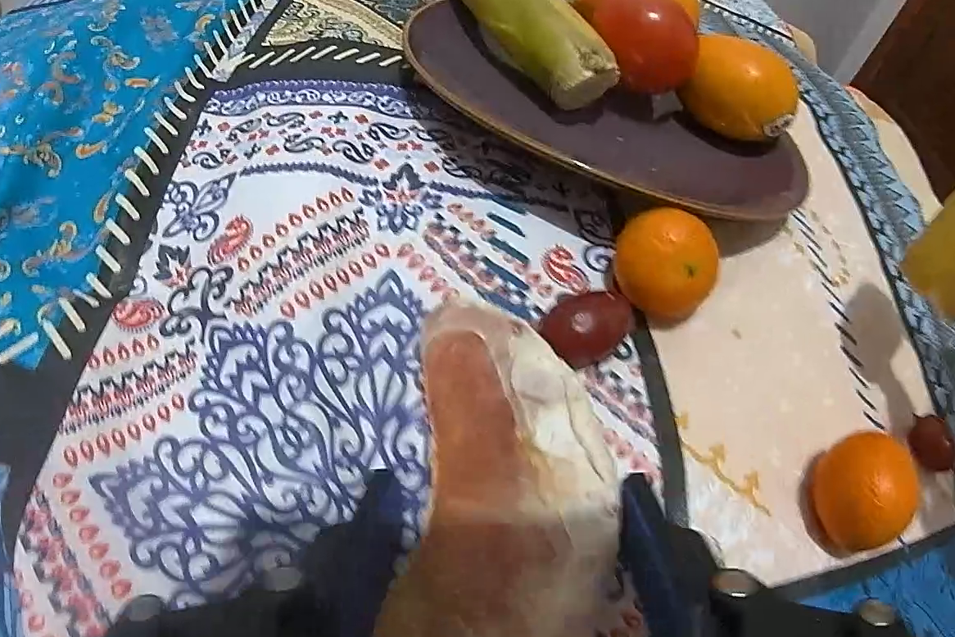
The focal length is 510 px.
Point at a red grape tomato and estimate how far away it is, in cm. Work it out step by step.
Location: (585, 324)
Endpoints: (564, 296), (614, 352)
Size in pixels = sqrt((614 - 564)^2 + (352 - 296)^2) = 75 px
Actual size: about 2.1 cm
Distance = focal length * actual size / size in pixels = 510 * 2.1 / 75 = 14.3 cm
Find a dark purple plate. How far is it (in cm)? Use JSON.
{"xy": [676, 159], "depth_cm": 19.1}
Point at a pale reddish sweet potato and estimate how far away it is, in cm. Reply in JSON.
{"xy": [503, 525], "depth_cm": 9.9}
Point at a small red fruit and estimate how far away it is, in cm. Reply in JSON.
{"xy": [930, 443], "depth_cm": 15.4}
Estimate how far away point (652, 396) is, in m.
0.140
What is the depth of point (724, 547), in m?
0.120
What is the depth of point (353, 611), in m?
0.071
